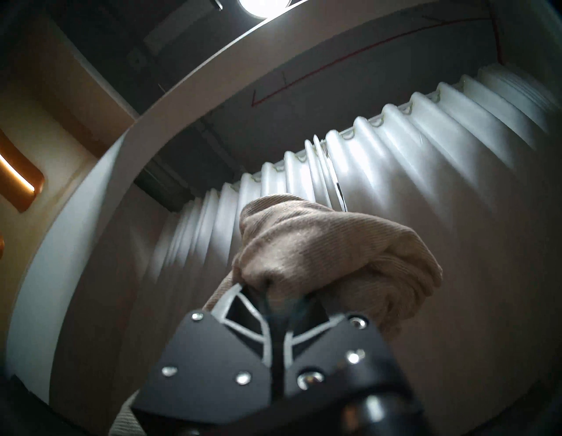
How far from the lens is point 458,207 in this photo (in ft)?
2.91

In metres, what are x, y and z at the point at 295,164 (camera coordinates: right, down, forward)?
(0.140, -0.408, 1.644)

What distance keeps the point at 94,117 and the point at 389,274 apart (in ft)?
7.29

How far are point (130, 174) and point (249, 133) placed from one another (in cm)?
310.0

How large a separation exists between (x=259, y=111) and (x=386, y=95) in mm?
2355

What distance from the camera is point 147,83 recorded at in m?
2.93

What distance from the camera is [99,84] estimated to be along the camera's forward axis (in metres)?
1.28

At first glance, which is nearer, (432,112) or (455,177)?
(455,177)

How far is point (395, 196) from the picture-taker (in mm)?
1085

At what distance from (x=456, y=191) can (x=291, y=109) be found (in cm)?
335.7

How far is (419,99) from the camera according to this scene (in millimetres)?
1361

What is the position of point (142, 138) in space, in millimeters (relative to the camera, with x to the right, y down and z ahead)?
(-863, -503, 1270)

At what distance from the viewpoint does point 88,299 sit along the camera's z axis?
1419 millimetres

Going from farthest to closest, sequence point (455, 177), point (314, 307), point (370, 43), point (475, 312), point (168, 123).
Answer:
point (370, 43)
point (168, 123)
point (455, 177)
point (475, 312)
point (314, 307)

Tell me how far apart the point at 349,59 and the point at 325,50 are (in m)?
0.42

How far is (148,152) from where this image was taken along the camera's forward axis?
4.361ft

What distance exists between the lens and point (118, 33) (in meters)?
2.35

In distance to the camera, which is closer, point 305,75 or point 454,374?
point 454,374

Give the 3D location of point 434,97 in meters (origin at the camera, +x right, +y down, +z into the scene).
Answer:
(1.184, -0.901, 1.397)

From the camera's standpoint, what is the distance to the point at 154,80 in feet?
10.03

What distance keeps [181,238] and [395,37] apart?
13.962ft

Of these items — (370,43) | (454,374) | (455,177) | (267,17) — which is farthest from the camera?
(370,43)

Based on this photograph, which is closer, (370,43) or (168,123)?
(168,123)
